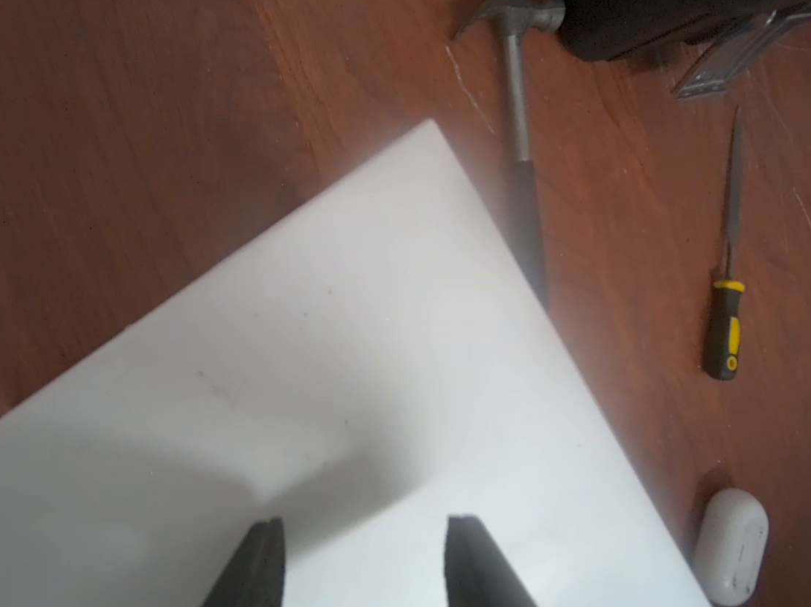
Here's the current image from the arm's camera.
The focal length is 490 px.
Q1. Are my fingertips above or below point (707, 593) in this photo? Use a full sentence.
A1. The fingertips appear above point (707, 593) in the photo.

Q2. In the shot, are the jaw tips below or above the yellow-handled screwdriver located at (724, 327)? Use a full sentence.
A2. The jaw tips appear below the yellow-handled screwdriver located at (724, 327) in the shot.

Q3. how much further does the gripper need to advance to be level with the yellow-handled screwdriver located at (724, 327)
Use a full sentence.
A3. Looking down the gripper's axis, the fingertips are behind the yellow-handled screwdriver located at (724, 327) by 201 mm.

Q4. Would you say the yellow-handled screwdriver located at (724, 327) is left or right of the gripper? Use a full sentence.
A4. In the photo, the yellow-handled screwdriver located at (724, 327) is found to the right of the gripper.

